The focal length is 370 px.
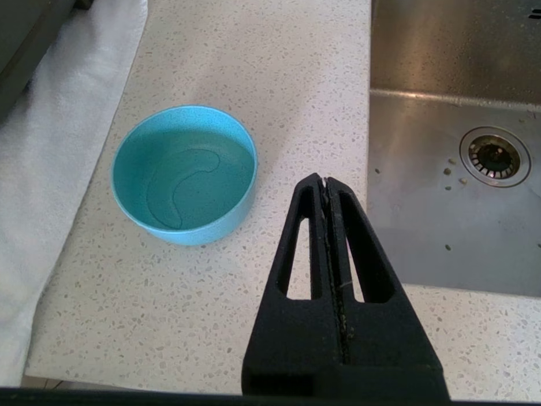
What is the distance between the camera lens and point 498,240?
21.93 inches

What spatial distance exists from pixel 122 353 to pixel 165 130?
179 millimetres

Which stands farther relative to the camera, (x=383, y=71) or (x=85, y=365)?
(x=383, y=71)

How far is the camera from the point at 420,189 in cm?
60.3

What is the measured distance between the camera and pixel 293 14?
439 mm

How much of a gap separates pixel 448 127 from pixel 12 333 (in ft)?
2.178

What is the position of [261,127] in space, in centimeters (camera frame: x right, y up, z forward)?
(-0.8, 7.5, 37.3)

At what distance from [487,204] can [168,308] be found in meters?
0.525

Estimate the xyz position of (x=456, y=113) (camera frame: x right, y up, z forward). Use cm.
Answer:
(33.5, 16.2, 65.5)

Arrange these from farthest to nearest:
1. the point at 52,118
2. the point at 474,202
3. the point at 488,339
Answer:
the point at 474,202 → the point at 52,118 → the point at 488,339

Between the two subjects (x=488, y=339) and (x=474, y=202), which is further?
(x=474, y=202)

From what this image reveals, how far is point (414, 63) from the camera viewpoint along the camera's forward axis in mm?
607

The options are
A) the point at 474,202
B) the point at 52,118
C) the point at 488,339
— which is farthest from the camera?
the point at 474,202

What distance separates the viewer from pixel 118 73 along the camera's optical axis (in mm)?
403

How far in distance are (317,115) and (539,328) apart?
0.270 metres

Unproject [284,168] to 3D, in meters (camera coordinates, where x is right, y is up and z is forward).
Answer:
(0.013, 0.032, 0.352)

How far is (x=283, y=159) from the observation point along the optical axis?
357 mm

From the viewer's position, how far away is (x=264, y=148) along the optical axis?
0.362 metres

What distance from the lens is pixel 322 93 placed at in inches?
15.29

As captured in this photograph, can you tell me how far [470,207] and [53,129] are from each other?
579mm

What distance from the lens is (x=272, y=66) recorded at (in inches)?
16.01

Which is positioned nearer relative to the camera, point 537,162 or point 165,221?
point 165,221

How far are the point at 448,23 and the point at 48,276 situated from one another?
591 millimetres
